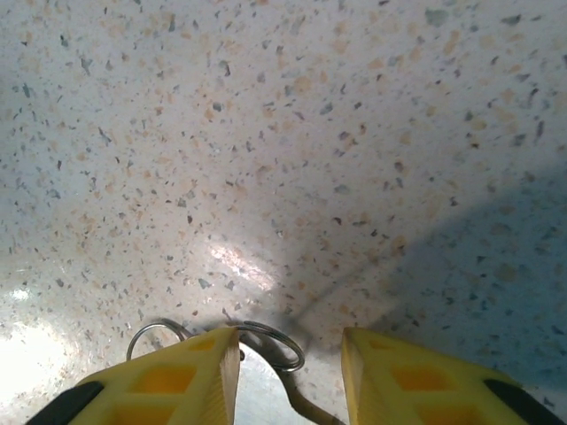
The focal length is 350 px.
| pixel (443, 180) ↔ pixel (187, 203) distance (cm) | 7.3 |
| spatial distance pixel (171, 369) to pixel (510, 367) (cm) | 7.8 |
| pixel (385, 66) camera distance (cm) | 8.0 |
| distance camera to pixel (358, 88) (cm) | 8.3 |
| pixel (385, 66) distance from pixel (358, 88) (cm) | 0.8 |
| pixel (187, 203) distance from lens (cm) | 10.8 |
